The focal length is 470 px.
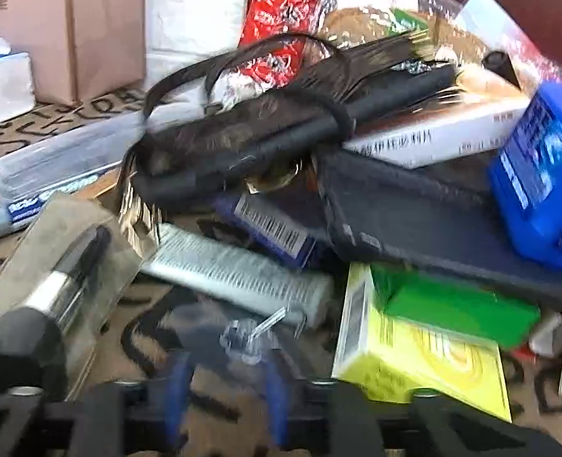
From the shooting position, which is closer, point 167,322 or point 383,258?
point 383,258

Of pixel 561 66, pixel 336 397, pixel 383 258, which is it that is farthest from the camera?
pixel 561 66

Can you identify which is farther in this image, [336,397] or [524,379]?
[524,379]

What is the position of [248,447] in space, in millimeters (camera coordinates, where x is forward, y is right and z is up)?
(148, -10, -74)

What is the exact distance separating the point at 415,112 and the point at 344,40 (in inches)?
3.16

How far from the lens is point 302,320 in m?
0.20

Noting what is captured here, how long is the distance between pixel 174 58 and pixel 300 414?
0.46m

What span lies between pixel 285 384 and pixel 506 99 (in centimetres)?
16.6

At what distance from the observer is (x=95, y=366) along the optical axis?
16.9 centimetres

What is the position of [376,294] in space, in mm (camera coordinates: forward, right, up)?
(163, 34, -23)

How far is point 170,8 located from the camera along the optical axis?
0.45 meters

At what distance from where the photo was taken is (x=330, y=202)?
0.512 ft

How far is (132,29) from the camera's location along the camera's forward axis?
1.489ft

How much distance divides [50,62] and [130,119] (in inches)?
6.62

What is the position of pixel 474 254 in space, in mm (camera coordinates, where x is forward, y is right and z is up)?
(157, 68, -8)

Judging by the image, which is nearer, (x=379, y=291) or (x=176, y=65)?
(x=379, y=291)

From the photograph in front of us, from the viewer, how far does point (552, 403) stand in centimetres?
17.2

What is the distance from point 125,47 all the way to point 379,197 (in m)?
0.39

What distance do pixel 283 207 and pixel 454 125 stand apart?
8.2 centimetres

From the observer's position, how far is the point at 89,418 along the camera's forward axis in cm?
7.3

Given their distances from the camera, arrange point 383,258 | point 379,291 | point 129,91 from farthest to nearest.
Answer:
point 129,91
point 379,291
point 383,258

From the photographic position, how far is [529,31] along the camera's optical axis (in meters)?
0.33

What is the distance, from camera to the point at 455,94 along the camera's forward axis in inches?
7.97
